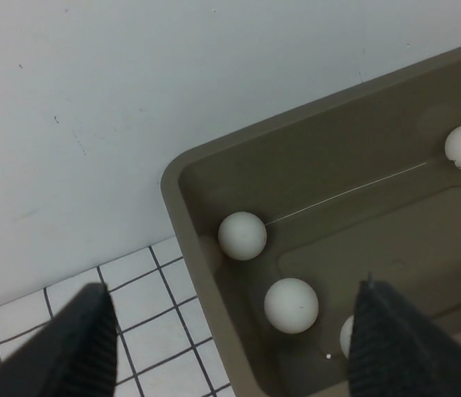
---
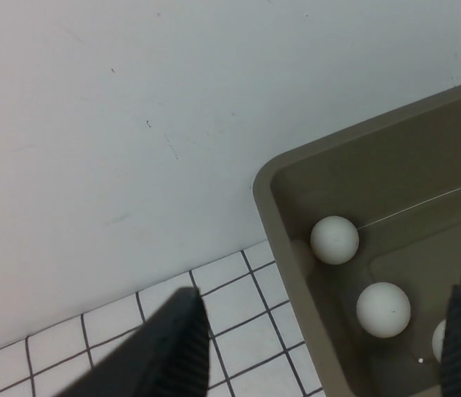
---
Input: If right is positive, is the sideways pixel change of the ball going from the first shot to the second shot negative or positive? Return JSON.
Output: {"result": "positive"}
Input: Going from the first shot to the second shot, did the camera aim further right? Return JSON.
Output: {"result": "no"}
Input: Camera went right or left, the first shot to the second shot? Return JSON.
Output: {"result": "left"}
